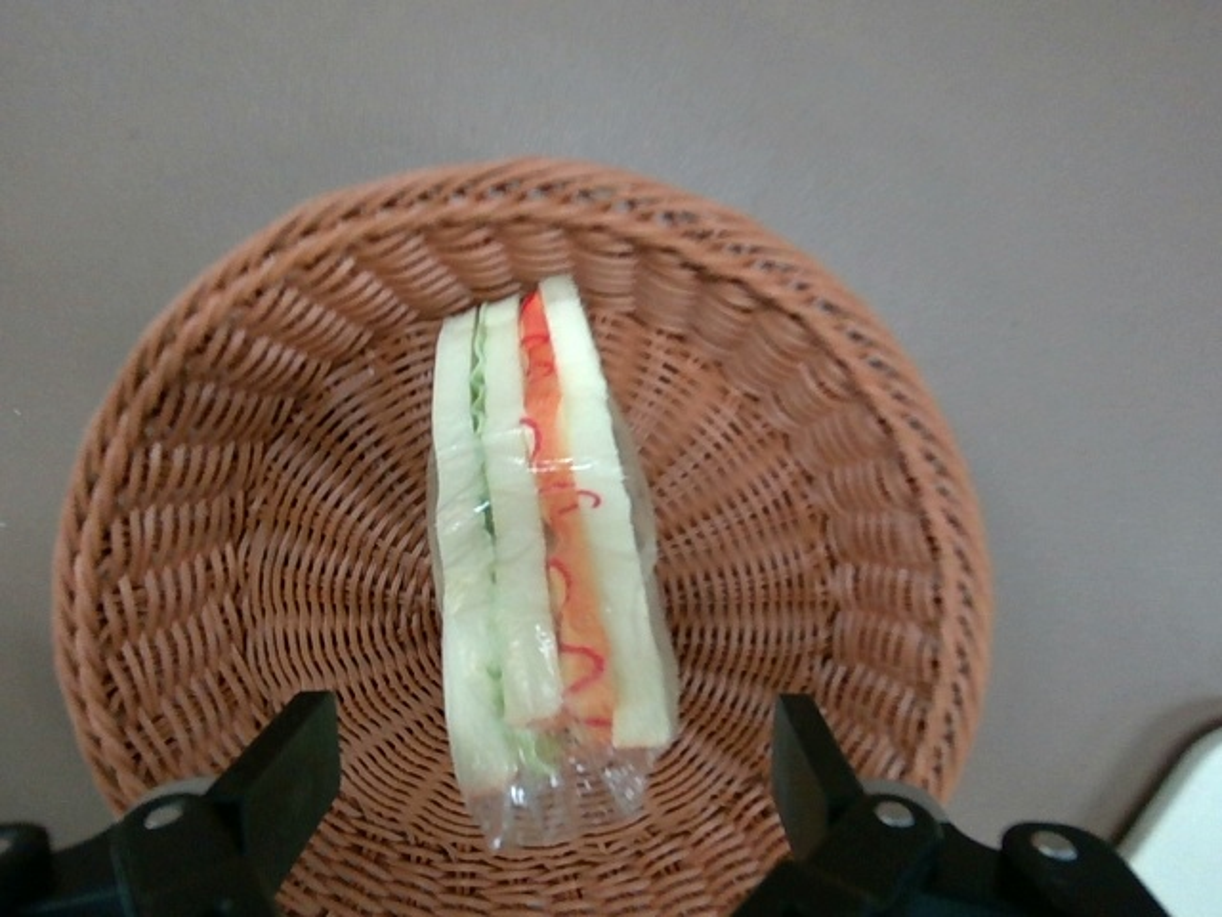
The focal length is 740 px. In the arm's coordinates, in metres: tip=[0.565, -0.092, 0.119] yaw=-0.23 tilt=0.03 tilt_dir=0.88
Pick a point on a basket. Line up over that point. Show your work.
Basket: pixel (243, 549)
Going straight down, the gripper lands at: (562, 699)
Gap right in the picture ≈ -0.122 m
Gap up in the picture ≈ 0.009 m
Picture right, in the arm's axes = (cos(yaw), sin(yaw)) = (cos(-0.23), sin(-0.23)) = (0.974, -0.228)
Picture up, in the arm's axes = (-sin(yaw), cos(yaw)) = (0.228, 0.974)
Move = gap right × picture right + gap up × picture up = -0.122 × (0.974, -0.228) + 0.009 × (0.228, 0.974) = (-0.117, 0.037) m
New position = tip + move = (0.565, -0.092) + (-0.117, 0.037) = (0.448, -0.055) m
Length of the move = √((-0.117)² + 0.037²) = 0.123 m
Lined up before moving (within 0.02 m)? 0.123 ≥ 0.02, so no
